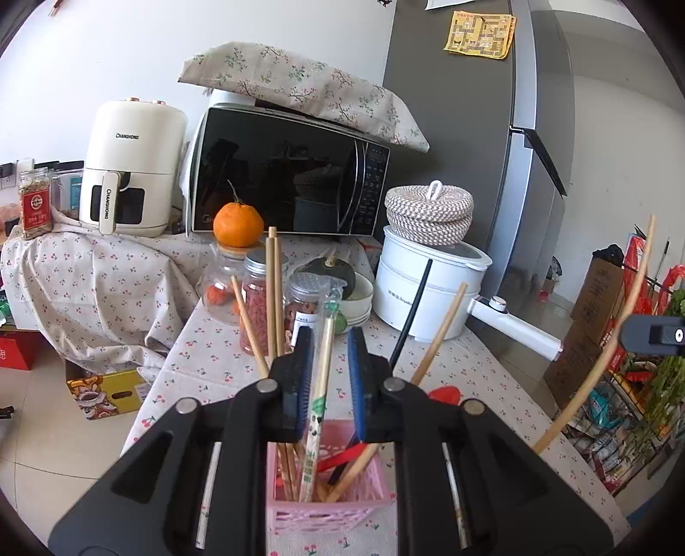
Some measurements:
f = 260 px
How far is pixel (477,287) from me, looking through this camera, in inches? 17.5 in
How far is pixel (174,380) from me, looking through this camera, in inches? 10.6 in
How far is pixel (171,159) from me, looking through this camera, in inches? 18.0 in
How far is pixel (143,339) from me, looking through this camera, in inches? 18.2 in
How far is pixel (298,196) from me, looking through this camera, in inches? 21.7 in
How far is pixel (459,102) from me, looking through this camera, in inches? 23.1 in
